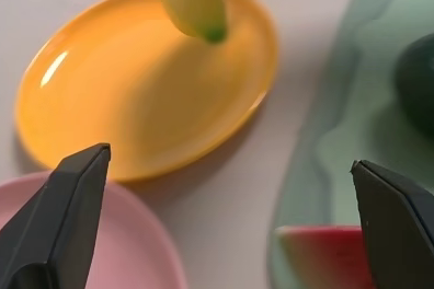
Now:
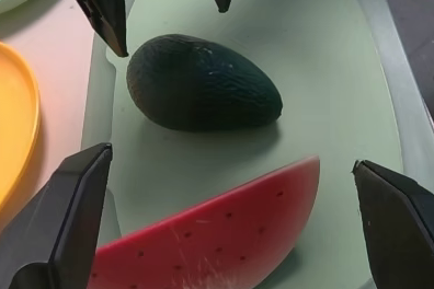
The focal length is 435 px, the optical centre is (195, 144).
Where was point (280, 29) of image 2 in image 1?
out of view
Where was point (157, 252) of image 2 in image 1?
hidden
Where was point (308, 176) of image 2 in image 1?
out of view
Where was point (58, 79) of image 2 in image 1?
[291, 47]
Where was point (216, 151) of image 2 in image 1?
out of view
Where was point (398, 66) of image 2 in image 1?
out of view
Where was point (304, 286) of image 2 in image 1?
out of view
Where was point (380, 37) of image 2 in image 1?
out of view
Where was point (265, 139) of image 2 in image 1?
out of view
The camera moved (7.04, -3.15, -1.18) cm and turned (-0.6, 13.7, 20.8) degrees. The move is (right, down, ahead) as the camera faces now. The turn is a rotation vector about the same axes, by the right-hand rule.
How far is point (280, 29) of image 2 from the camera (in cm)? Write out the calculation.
Match in image 1: out of view, so can't triangulate
Depth ≈ 30.7 cm
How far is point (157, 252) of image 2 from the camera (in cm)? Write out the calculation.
Match in image 1: hidden, so can't triangulate
Depth ≈ 18.6 cm
